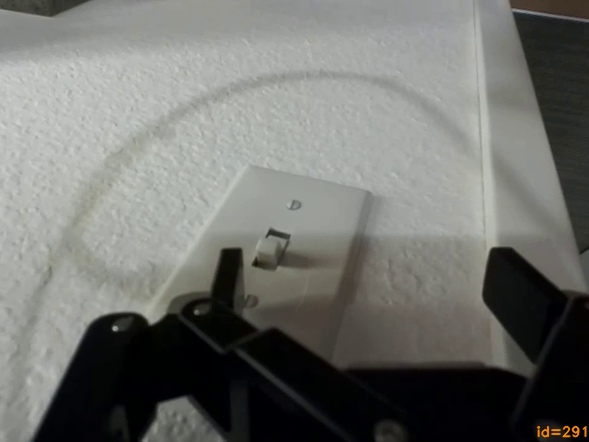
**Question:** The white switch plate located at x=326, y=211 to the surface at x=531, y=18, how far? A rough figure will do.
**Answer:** Straight-line distance, the white switch plate located at x=326, y=211 to the surface at x=531, y=18: 1223 millimetres.

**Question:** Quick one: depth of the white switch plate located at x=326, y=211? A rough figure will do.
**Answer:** The white switch plate located at x=326, y=211 has a depth from the camera of 213 millimetres.

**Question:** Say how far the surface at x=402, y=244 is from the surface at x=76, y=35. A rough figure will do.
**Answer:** The direct distance between the surface at x=402, y=244 and the surface at x=76, y=35 works out to 335 millimetres.

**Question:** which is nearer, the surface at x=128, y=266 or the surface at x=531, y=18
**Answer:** Weighing the surface at x=128, y=266 against the surface at x=531, y=18 for camera distance, the nearer is the surface at x=128, y=266.

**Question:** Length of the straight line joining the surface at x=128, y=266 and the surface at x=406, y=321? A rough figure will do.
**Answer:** From the surface at x=128, y=266 to the surface at x=406, y=321 it is 113 millimetres.

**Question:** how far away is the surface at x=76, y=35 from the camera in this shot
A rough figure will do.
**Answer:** The camera depth at the surface at x=76, y=35 is 378 millimetres.

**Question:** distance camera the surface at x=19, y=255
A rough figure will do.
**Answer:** Measured from the camera, the surface at x=19, y=255 is 184 millimetres away.

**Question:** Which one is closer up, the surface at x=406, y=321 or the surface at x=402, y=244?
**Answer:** Between the surface at x=402, y=244 and the surface at x=406, y=321, the nearer to the camera turns out to be the surface at x=406, y=321.

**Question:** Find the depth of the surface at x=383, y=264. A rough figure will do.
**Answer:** In camera coordinates, the surface at x=383, y=264 has a depth of 195 millimetres.

